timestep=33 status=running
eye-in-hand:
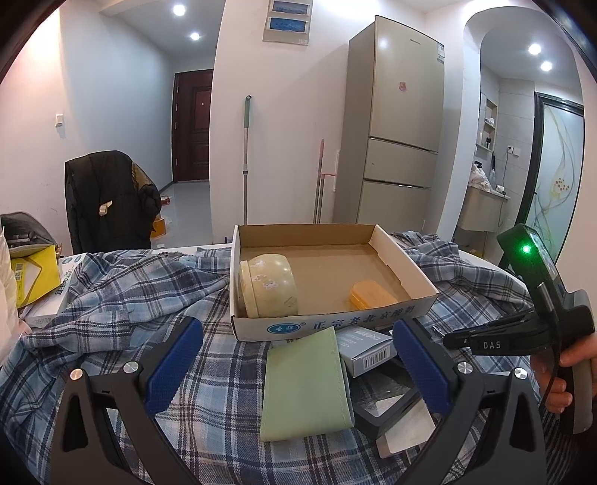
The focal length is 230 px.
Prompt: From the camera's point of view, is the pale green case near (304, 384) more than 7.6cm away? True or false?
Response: true

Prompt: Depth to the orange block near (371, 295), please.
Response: Estimated at 26.5cm.

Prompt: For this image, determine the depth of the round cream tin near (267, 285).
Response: It's roughly 19.7cm from the lens.

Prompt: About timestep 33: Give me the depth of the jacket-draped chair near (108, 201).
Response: Somewhere near 94.9cm.

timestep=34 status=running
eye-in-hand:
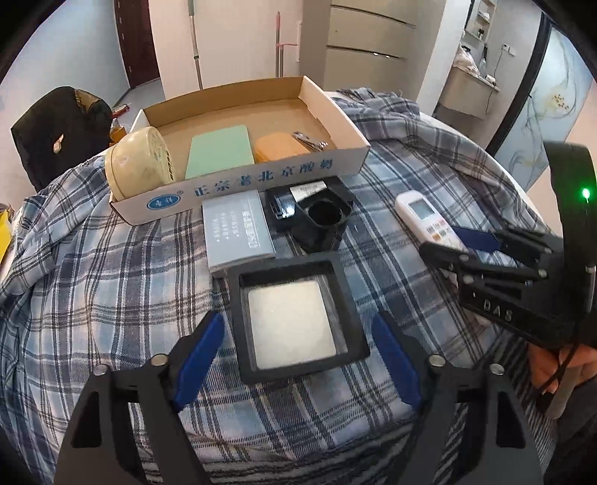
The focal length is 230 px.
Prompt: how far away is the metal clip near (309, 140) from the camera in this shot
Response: It's 24.6cm away.

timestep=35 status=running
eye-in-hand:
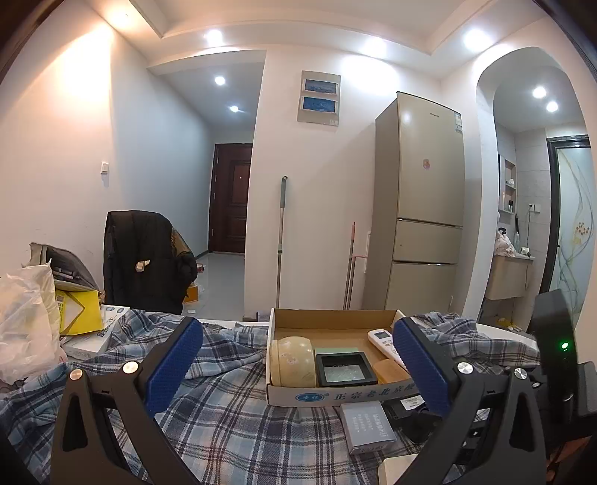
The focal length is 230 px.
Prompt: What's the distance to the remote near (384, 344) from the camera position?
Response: Approximately 33.1cm.

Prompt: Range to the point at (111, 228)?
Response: Around 105.4cm.

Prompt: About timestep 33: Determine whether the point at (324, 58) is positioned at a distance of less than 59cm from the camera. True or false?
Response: false

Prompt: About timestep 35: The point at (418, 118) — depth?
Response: About 110.9cm from the camera.

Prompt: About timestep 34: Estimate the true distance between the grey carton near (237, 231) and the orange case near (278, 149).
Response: The distance is about 10.0cm.

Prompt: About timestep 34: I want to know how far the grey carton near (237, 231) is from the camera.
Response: 16.0cm.

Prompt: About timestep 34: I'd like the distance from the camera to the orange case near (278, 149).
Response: I'd estimate 20.7cm.

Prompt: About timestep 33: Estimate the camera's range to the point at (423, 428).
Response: Around 11.7cm.

